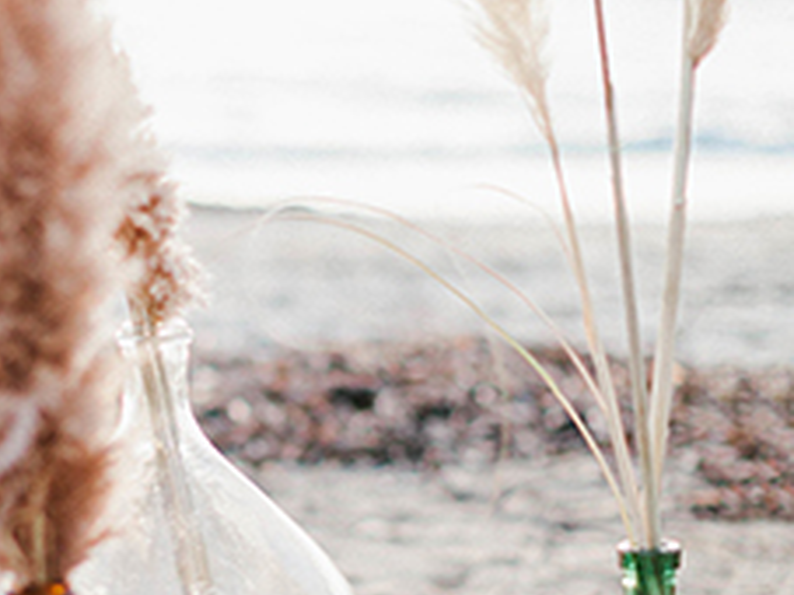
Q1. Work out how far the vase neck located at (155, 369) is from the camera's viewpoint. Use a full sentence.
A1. The vase neck located at (155, 369) appears at a camera distance of 7.4 ft.

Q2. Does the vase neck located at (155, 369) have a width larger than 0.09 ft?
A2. Yes.

